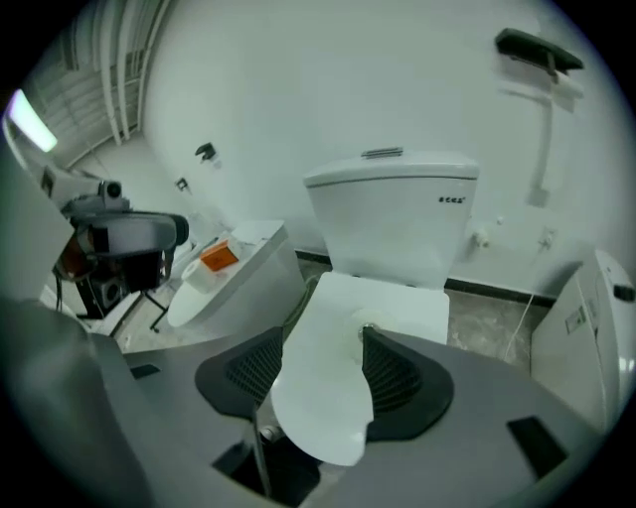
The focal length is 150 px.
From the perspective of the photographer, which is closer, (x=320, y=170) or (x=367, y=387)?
(x=367, y=387)

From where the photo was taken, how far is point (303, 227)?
100.9 cm

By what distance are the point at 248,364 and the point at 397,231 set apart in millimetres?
339

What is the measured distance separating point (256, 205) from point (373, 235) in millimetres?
1019

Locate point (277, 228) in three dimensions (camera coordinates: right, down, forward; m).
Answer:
(-0.191, -0.119, 0.682)

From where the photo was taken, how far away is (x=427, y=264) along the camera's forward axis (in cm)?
32.0

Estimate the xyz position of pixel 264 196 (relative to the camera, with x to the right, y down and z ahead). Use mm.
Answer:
(-373, -398, 973)

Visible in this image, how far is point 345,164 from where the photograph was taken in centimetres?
29.9

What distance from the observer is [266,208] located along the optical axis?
41.62 inches

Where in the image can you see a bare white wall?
(297, 80)

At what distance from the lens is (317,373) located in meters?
0.278

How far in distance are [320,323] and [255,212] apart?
108.5 centimetres

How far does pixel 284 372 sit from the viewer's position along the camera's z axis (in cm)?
29.6

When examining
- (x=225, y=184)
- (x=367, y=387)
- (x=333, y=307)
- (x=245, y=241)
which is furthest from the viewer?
(x=225, y=184)

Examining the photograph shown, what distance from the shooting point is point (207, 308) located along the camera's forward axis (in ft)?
1.506

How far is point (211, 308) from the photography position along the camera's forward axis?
0.471 metres

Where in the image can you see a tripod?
[158, 312]

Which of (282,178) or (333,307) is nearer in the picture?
(333,307)

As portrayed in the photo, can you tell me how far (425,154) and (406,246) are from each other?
0.202m
